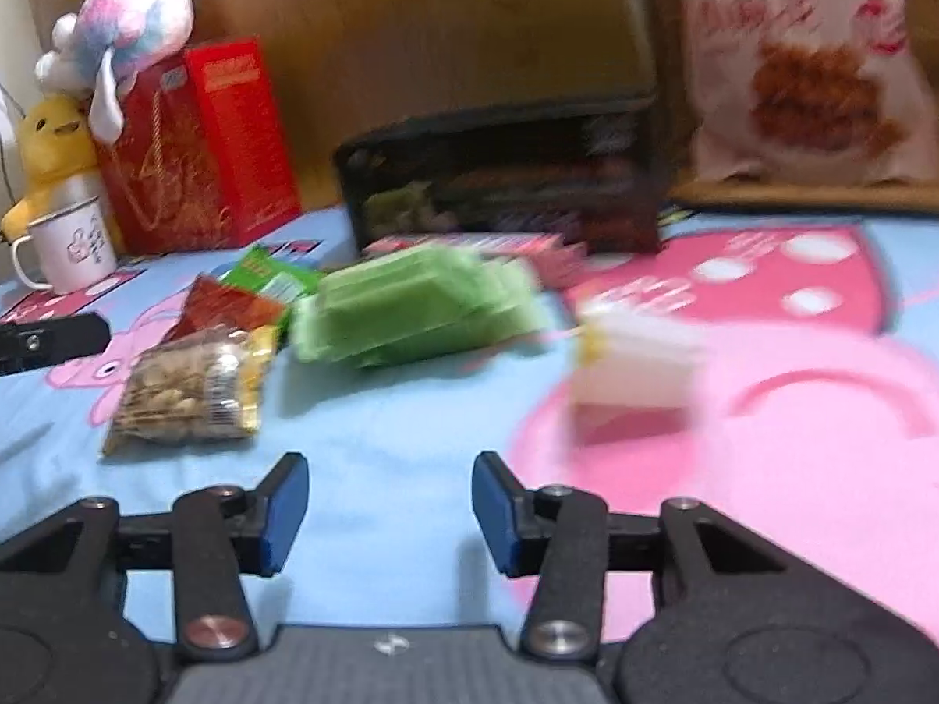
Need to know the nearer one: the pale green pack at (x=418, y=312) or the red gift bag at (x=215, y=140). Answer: The closer one is the pale green pack.
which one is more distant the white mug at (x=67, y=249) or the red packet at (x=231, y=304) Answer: Probably the white mug.
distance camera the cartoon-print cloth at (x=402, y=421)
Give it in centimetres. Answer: I'd say 22.1 centimetres.
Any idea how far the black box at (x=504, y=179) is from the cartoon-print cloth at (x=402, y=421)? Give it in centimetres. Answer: Best guess: 17.3 centimetres.
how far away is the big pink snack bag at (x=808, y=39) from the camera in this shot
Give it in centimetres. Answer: Approximately 28.5 centimetres.
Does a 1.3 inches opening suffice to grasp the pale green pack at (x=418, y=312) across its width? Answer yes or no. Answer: no
